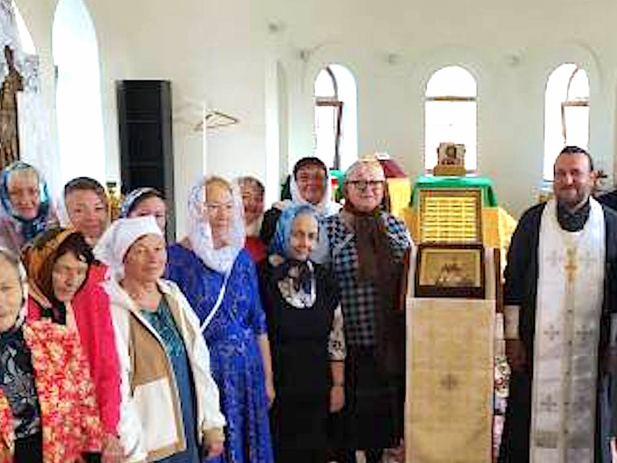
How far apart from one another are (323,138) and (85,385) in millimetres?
12299

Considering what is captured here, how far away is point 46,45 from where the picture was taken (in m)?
7.51

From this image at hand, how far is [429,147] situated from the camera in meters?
14.3

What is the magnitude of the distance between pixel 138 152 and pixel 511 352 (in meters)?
5.97

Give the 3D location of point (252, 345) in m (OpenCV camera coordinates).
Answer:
(-0.22, 0.45, 3.57)

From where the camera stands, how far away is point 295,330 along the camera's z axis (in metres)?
3.83

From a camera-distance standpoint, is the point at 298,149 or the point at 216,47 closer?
the point at 216,47

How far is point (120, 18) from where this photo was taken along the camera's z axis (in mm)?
8926

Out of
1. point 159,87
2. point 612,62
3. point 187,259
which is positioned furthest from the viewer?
point 612,62

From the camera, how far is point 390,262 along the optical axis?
13.4 ft

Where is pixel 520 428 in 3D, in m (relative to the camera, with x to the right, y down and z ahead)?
(0.98, 0.91, 4.01)

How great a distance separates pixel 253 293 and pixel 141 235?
2.34 ft

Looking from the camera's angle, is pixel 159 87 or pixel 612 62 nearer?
pixel 159 87

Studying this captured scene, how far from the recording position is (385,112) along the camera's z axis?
46.6 feet

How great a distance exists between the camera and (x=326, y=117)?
48.0 feet

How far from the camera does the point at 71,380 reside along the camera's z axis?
2.47m

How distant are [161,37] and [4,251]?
275 inches

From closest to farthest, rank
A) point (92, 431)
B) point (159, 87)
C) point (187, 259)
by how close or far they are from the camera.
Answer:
point (92, 431)
point (187, 259)
point (159, 87)

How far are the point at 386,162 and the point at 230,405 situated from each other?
8.81m

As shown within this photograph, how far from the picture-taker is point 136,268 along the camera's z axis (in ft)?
9.91

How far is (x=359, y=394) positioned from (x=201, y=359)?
1.23m

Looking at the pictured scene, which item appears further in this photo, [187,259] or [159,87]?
[159,87]

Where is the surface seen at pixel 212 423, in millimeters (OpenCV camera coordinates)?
(-334, 680, 3189)
